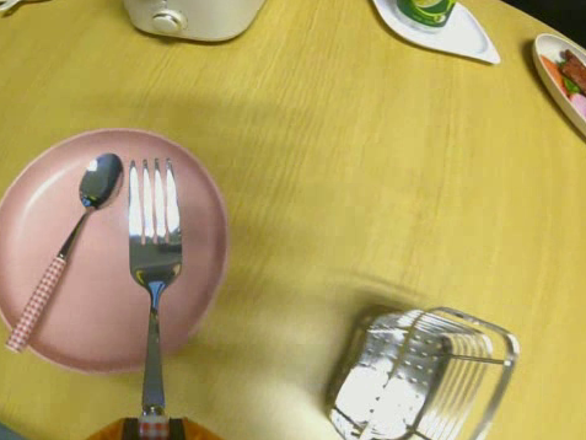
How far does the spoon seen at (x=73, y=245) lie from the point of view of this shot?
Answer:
Roughly 11.2 inches
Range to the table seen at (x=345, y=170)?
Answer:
Roughly 13.0 inches
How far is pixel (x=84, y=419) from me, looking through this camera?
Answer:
Roughly 9.6 inches
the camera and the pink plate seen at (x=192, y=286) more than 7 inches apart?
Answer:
Yes
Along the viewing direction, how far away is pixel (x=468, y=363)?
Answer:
Roughly 11.2 inches
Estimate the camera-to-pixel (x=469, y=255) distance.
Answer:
Roughly 12.4 inches
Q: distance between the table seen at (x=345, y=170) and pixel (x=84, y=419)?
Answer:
Roughly 12.3 inches
